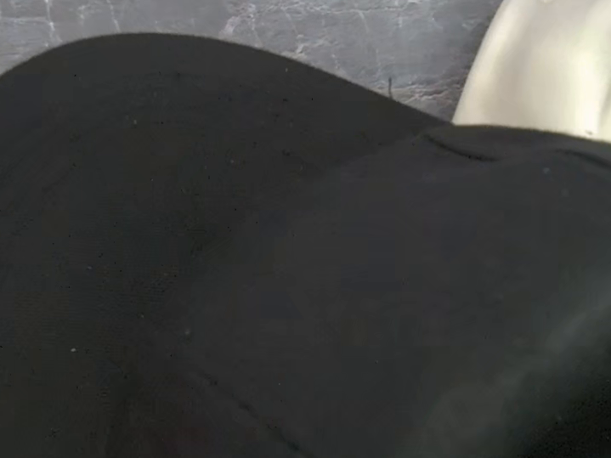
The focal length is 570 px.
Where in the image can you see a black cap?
(272, 375)

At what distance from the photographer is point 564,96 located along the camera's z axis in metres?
0.241

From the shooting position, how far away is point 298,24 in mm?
272

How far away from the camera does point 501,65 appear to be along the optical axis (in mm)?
252

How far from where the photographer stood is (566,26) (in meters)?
0.239

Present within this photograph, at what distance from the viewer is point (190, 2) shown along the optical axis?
0.261m

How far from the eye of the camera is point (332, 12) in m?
0.278

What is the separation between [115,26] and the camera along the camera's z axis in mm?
248
